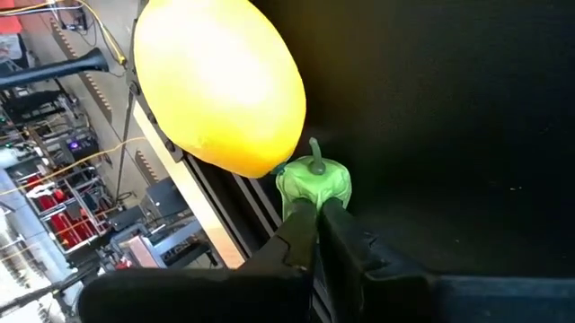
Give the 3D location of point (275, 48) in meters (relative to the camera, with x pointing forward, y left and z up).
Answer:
(0.091, 0.005, 0.036)

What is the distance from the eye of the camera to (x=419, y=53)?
7.9cm

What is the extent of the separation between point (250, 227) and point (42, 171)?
4961 mm

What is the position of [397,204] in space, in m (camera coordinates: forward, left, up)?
(0.108, -0.040, -0.015)

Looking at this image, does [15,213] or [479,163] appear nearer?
[479,163]

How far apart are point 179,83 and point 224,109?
0.016 m

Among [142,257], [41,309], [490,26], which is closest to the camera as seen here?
[490,26]

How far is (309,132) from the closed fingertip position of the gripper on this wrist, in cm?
3.6

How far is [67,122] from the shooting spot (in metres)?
4.098

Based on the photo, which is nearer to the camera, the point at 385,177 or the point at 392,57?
the point at 392,57

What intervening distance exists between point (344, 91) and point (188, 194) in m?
0.221

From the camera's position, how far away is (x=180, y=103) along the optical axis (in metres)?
0.093

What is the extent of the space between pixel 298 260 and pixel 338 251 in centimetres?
1.4

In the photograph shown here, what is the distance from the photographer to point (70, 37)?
3316mm

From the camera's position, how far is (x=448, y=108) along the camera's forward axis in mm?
80

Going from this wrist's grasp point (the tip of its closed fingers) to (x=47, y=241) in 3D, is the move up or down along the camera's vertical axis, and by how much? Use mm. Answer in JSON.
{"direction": "down", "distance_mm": 991}

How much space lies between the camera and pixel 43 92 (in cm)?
392.9

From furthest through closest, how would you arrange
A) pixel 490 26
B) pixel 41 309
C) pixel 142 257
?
pixel 41 309
pixel 142 257
pixel 490 26

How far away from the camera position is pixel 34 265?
142.91 inches

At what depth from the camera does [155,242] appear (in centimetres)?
124.9

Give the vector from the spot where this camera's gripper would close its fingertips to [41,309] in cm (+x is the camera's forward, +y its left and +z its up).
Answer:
(340.4, 304.0, -174.7)

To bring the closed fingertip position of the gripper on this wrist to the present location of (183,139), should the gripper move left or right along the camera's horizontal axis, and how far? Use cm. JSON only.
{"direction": "left", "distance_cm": 4.7}

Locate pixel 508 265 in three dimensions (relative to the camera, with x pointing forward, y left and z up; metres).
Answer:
(0.089, -0.067, -0.031)

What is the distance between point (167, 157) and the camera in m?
0.273

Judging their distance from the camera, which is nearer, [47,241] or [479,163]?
[479,163]

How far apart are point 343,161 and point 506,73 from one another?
62mm

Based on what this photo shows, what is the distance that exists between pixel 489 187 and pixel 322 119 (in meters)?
0.060
